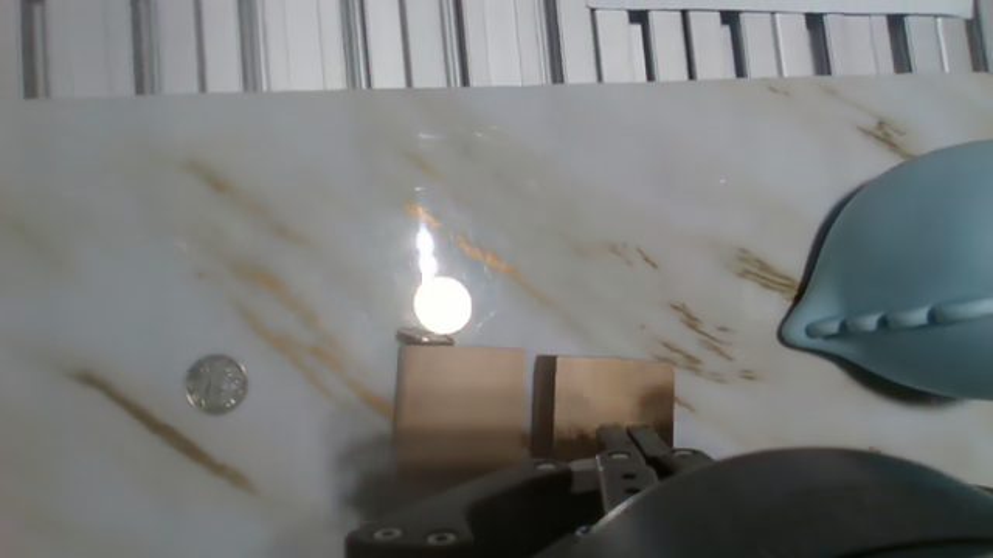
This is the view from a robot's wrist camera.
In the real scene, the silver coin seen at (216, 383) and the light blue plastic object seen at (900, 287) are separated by 28.1cm, point to point.
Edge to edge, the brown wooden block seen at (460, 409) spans 4.8cm.
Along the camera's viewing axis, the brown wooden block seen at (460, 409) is 26.2cm out.
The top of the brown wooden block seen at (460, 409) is 4.9cm above the table.
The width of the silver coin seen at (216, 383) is 2.4cm.
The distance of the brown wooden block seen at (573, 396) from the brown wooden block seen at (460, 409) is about 4.4cm.
